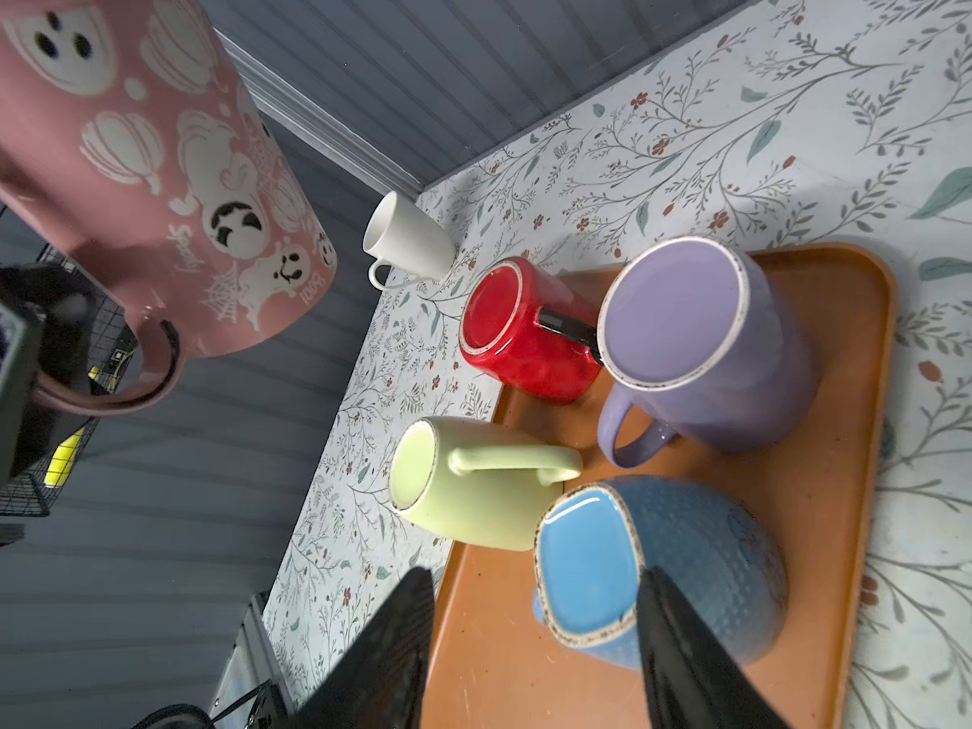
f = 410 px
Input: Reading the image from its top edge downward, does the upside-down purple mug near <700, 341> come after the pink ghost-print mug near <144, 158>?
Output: yes
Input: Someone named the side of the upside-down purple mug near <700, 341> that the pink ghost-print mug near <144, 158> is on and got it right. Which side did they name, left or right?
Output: left
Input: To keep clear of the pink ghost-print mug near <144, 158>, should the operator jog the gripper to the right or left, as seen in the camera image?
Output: right
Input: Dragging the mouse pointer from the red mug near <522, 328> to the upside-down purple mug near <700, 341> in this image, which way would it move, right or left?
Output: right
